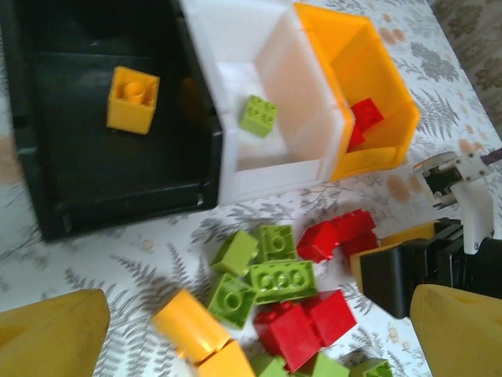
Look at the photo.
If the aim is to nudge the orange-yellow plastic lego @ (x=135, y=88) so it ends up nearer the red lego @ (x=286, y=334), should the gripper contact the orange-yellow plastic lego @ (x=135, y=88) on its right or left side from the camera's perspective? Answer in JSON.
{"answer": "left"}
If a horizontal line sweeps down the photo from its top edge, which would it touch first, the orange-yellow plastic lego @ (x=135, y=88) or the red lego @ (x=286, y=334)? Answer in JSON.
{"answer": "the orange-yellow plastic lego"}
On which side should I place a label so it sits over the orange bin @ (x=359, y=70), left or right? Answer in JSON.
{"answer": "right"}
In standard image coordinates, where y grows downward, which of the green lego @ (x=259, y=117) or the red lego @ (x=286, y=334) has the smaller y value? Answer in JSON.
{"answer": "the green lego"}
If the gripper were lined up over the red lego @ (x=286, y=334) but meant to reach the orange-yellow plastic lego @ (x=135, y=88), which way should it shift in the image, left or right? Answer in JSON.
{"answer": "left"}
